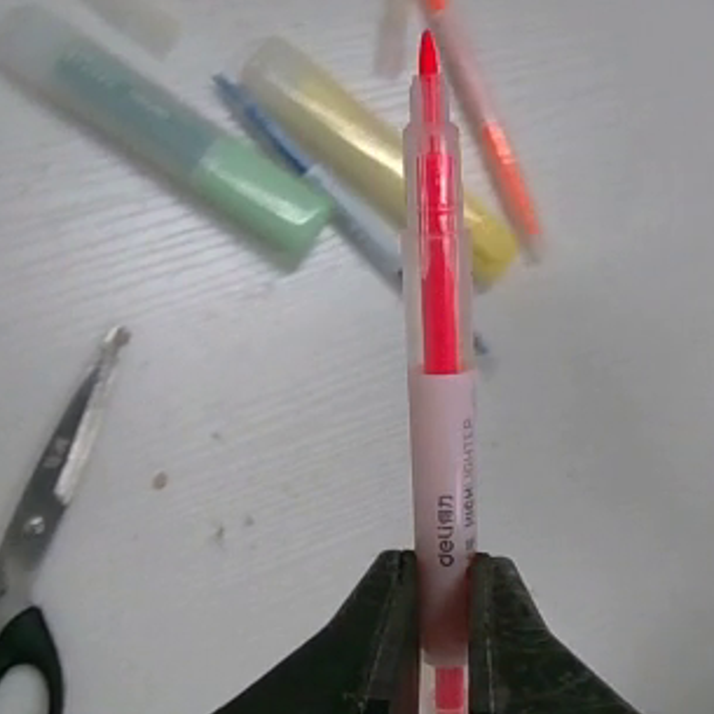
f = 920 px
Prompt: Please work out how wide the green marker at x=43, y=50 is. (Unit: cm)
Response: 2.3cm

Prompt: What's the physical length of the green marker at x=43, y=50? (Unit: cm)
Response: 12.5cm

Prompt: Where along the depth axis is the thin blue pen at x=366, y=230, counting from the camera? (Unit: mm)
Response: 339mm

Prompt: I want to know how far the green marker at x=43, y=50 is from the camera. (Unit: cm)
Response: 30.6cm

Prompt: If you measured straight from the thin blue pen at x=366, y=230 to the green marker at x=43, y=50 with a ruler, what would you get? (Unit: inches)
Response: 4.8in

